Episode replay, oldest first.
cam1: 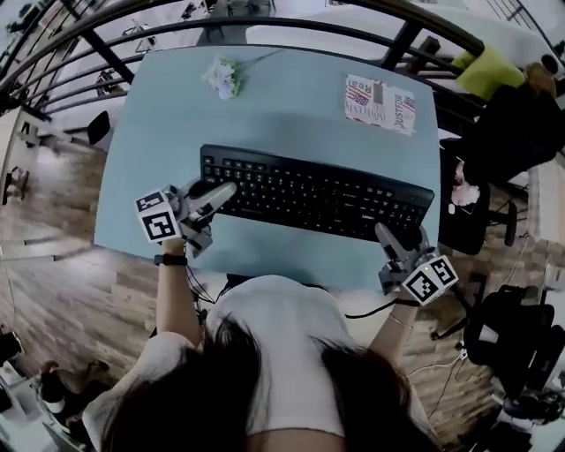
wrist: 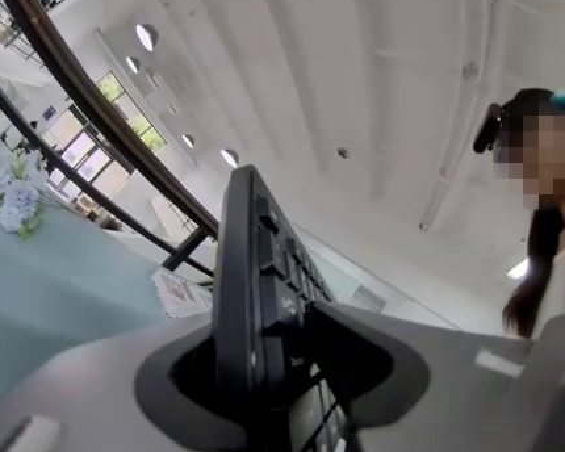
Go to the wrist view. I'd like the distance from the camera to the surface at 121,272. The surface at 121,272 sits about 15.2 inches away.
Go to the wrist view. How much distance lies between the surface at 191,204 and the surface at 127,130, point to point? approx 14.0 inches
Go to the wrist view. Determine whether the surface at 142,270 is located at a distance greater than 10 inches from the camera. yes
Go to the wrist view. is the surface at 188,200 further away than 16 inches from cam yes
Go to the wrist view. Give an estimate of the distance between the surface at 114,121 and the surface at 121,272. Roughly 16.6 inches.
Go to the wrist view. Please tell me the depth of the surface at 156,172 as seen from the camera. About 22.7 inches.
